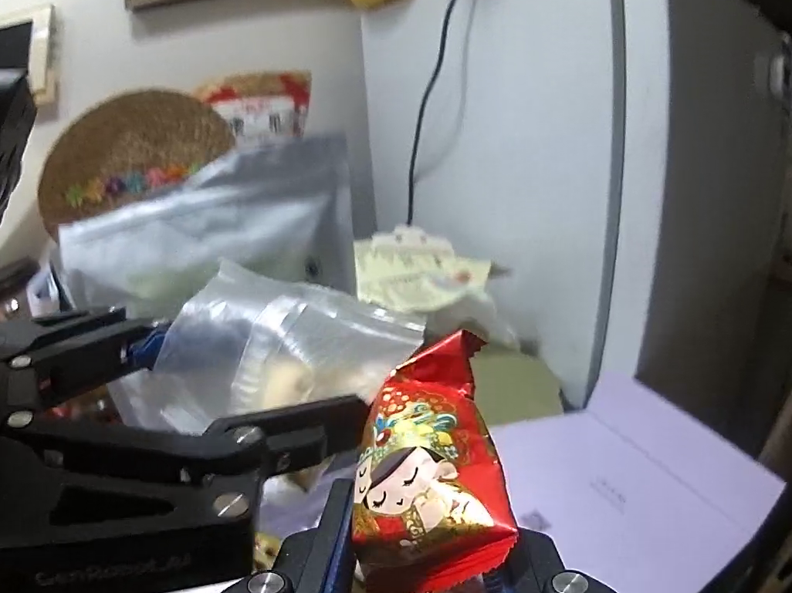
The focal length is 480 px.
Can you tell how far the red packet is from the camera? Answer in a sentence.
The camera is 0.088 meters from the red packet.
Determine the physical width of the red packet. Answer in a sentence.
It's about 0.032 meters across.
